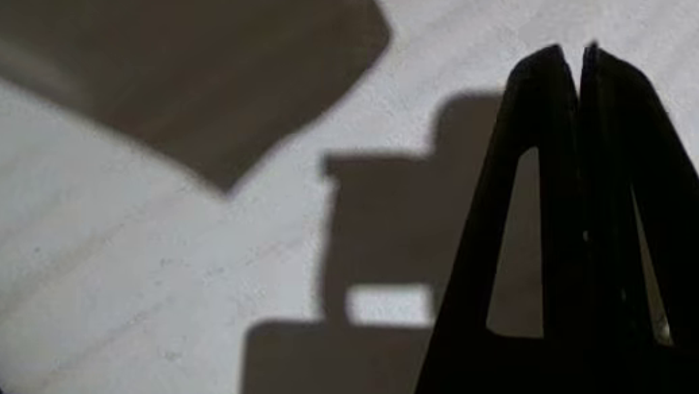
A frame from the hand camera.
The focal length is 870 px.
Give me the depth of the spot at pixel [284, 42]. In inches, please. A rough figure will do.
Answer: around 7 in
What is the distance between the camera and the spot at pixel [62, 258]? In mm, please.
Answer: around 181 mm
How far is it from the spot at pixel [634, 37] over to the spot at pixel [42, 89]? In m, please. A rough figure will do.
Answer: around 0.12 m
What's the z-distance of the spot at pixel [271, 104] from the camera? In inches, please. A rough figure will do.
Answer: around 7 in
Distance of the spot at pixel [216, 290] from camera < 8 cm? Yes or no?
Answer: no
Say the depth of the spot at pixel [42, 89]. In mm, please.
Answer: around 183 mm
